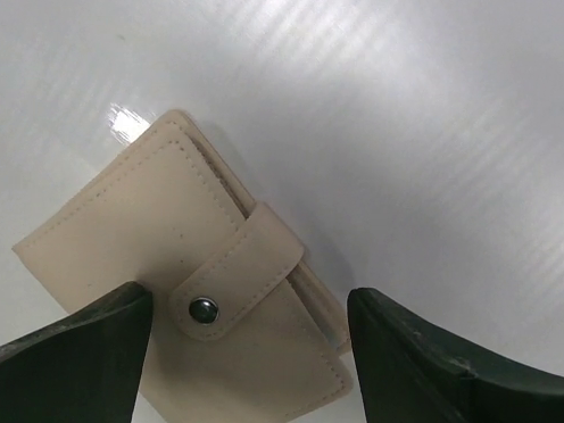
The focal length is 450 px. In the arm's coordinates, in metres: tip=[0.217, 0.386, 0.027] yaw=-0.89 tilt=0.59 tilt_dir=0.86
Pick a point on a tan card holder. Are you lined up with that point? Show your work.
Tan card holder: at (249, 331)
Where the gripper would land: (250, 295)
Error right in the picture ≈ 0.000 m
Error up in the picture ≈ -0.011 m
Picture right, in the arm's axes = (cos(yaw), sin(yaw)) = (cos(-0.89), sin(-0.89)) = (0.629, -0.777)
Picture up, in the arm's axes = (-sin(yaw), cos(yaw)) = (0.777, 0.629)
Move = error right × picture right + error up × picture up = 0.000 × (0.629, -0.777) + (-0.011) × (0.777, 0.629) = (-0.009, -0.007) m
Goal = tip + move = (0.217, 0.386) + (-0.009, -0.007) = (0.208, 0.379) m
Length of the move = √((-0.009)² + (-0.007)²) = 0.011 m
Lined up (within 0.02 m)? 0.011 < 0.02, so yes
